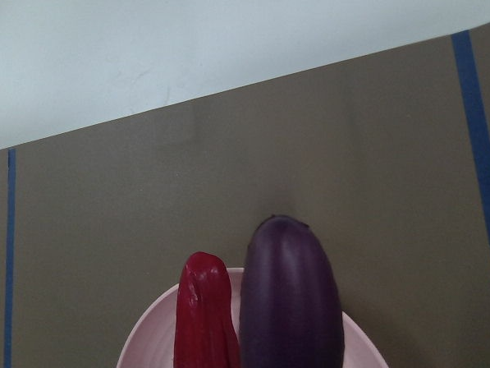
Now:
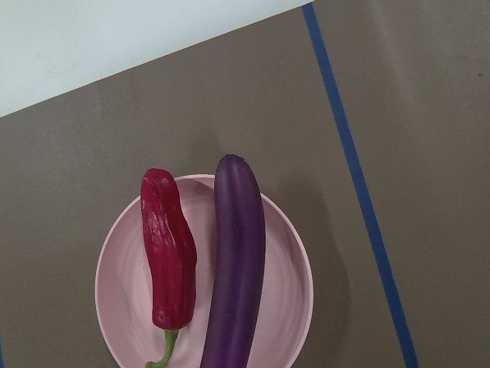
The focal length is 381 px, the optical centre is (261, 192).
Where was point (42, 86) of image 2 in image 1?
[104, 96]
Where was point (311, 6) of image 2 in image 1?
[467, 35]
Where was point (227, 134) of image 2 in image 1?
[313, 209]
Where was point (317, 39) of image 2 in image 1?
[470, 87]
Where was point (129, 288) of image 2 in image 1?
out of view
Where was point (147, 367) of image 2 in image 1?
out of view
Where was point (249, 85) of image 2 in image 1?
[353, 143]
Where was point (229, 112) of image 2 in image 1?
[319, 178]
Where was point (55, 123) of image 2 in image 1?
[101, 155]
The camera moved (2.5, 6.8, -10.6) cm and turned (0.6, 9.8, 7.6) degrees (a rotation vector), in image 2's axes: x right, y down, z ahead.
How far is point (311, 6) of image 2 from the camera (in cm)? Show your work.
In image 1: (467, 35)
Lens distortion: small
Without the rotation = (467, 35) rotated by (-0.6, -9.8, -7.6) degrees = (369, 30)
Parallax in x = 369 - 311 = 58 px
Pixels from centre = 369 - 261 = 108 px
Depth = (focal length * move right - pixels from centre * move ahead) / parallax = (381 * 2.5 - 108 * (-10.6)) / 58 = (952.5 - (-1144.8)) / 58 = 2097.3 / 58 = 36.2 cm
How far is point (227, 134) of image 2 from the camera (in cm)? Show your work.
In image 1: (313, 209)
Lens distortion: small
Without the rotation = (313, 209) rotated by (-0.6, -9.8, -7.6) degrees = (250, 210)
Parallax in y = 210 - 134 = 76 px
Pixels from centre = 210 - 192 = 18 px
Depth = (focal length * move down - pixels from centre * move ahead) / parallax = (381 * 6.8 - 18 * (-10.6)) / 76 = (2590.8 - (-190.8)) / 76 = 2781.6 / 76 = 36.6 cm
